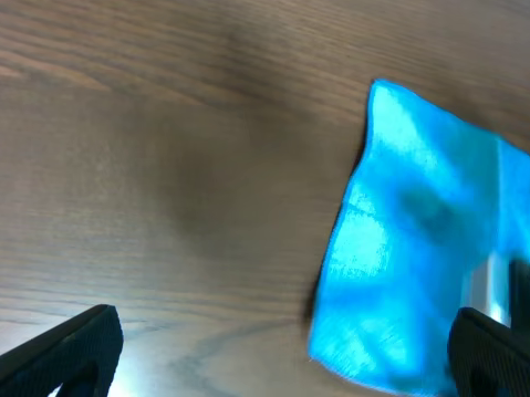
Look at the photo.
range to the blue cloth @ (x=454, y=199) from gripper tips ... 34 cm.
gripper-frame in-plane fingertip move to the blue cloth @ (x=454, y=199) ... Right: 18 cm, down: 10 cm.
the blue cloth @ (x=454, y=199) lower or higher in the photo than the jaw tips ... Higher.
